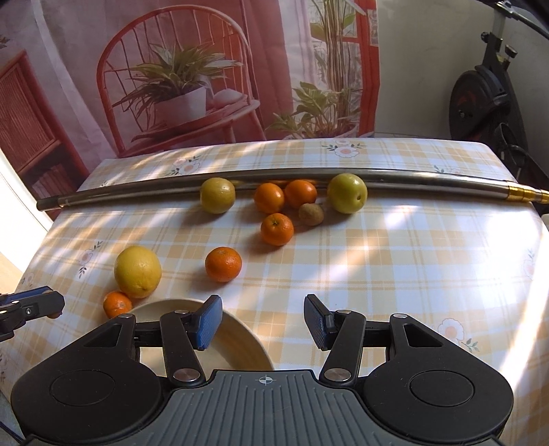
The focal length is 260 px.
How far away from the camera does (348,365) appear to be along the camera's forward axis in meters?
0.061

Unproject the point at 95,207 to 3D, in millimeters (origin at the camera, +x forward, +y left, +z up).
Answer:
(417, 325, 63)

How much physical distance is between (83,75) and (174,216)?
0.483 m

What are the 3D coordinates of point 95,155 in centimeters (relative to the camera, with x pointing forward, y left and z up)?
(56.8, 46.2, 23.2)

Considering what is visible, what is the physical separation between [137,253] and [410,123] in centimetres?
145.1

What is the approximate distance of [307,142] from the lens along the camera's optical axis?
0.425 m

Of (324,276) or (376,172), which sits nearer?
(324,276)

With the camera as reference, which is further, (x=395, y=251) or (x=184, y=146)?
(x=184, y=146)

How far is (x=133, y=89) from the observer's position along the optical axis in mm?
504

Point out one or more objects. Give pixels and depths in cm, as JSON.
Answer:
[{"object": "lemon", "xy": [138, 272], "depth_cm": 24.2}, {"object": "checked cloth", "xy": [395, 261], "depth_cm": 24.7}]

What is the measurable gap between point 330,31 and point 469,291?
795mm

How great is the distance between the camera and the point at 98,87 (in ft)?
1.488

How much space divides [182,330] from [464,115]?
4.350 ft

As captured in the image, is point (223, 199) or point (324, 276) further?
point (223, 199)

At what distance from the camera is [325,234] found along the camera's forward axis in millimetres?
287

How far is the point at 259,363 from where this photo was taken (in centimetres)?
19.0

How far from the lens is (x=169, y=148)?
667mm

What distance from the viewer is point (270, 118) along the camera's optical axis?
0.748 m
